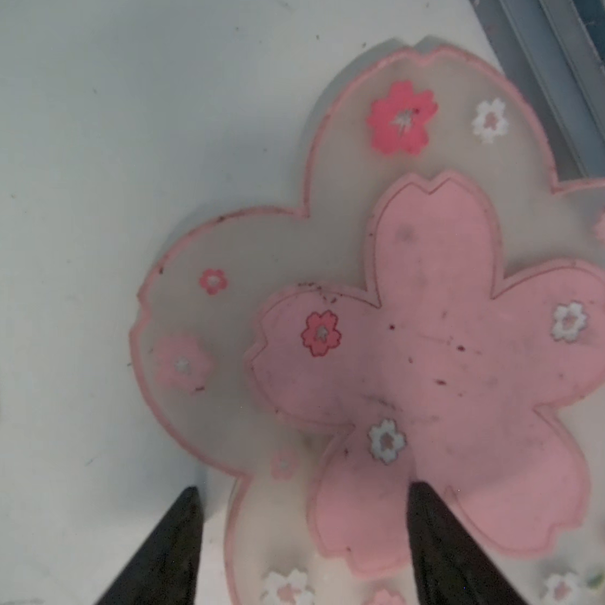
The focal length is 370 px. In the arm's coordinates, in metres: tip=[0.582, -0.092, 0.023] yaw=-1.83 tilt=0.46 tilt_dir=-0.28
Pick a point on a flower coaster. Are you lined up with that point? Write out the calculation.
Flower coaster: pixel (458, 327)
Where the gripper would land: (295, 493)
Offset right in the image ≈ 0.044 m
Offset up in the image ≈ 0.042 m
Image right, in the arm's axes = (cos(yaw), sin(yaw)) = (cos(-1.83), sin(-1.83)) = (-0.256, -0.967)
Image up, in the arm's axes = (-sin(yaw), cos(yaw)) = (0.967, -0.256)
Move = offset right × image right + offset up × image up = 0.044 × (-0.256, -0.967) + 0.042 × (0.967, -0.256) = (0.029, -0.053) m
Goal = tip + move = (0.582, -0.092) + (0.029, -0.053) = (0.611, -0.145) m
Length of the move = √(0.029² + (-0.053)²) = 0.060 m
Lined up (within 0.02 m)? 0.060 ≥ 0.02, so no
